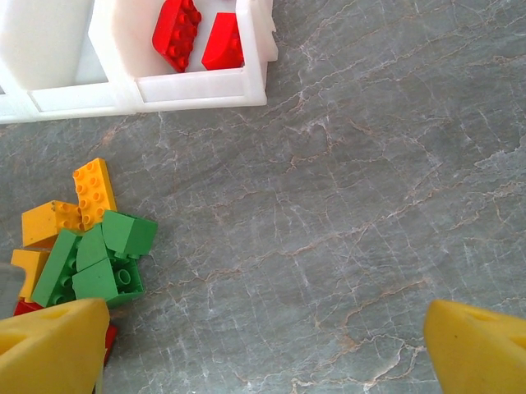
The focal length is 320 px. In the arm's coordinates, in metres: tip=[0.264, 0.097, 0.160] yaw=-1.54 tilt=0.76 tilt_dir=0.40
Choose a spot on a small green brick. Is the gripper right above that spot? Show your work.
Small green brick: pixel (128, 234)
Where the gripper would land: (333, 290)
Error right in the picture ≈ -0.152 m
Error up in the picture ≈ 0.042 m
Picture right, in the arm's axes = (cos(yaw), sin(yaw)) = (cos(-1.54), sin(-1.54)) = (0.031, -1.000)
Picture up, in the arm's axes = (-sin(yaw), cos(yaw)) = (1.000, 0.031)
Move = error right × picture right + error up × picture up = -0.152 × (0.031, -1.000) + 0.042 × (1.000, 0.031) = (0.037, 0.153) m
New position = tip + move = (0.264, 0.097) + (0.037, 0.153) = (0.301, 0.250) m
Length of the move = √(0.037² + 0.153²) = 0.157 m
Lined up (within 0.02 m)? 0.157 ≥ 0.02, so no
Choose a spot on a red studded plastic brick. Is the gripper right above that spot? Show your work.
Red studded plastic brick: pixel (179, 16)
Where the gripper would land: (333, 290)
Error right in the picture ≈ -0.116 m
Error up in the picture ≈ 0.233 m
Picture right, in the arm's axes = (cos(yaw), sin(yaw)) = (cos(-1.54), sin(-1.54)) = (0.031, -1.000)
Picture up, in the arm's axes = (-sin(yaw), cos(yaw)) = (1.000, 0.031)
Move = error right × picture right + error up × picture up = -0.116 × (0.031, -1.000) + 0.233 × (1.000, 0.031) = (0.229, 0.123) m
New position = tip + move = (0.264, 0.097) + (0.229, 0.123) = (0.493, 0.220) m
Length of the move = √(0.229² + 0.123²) = 0.260 m
Lined up (within 0.02 m)? 0.260 ≥ 0.02, so no
